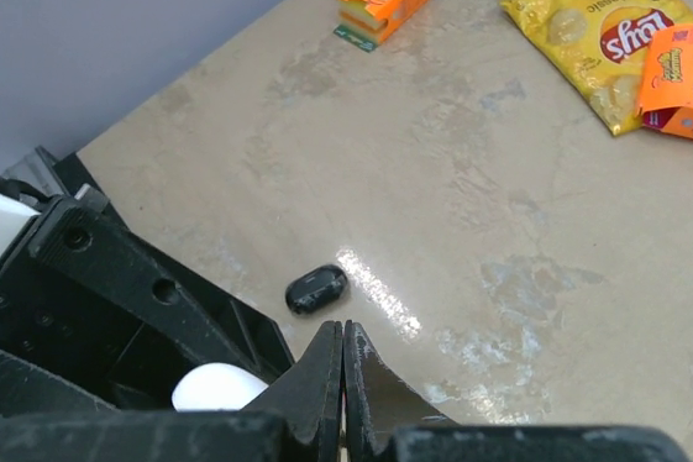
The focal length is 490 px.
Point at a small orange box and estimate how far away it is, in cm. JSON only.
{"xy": [686, 99], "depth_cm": 46.7}
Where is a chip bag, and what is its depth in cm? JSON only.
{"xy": [592, 19], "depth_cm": 55.4}
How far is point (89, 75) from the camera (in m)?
0.626
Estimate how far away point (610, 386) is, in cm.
43.3
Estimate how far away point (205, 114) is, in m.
0.639
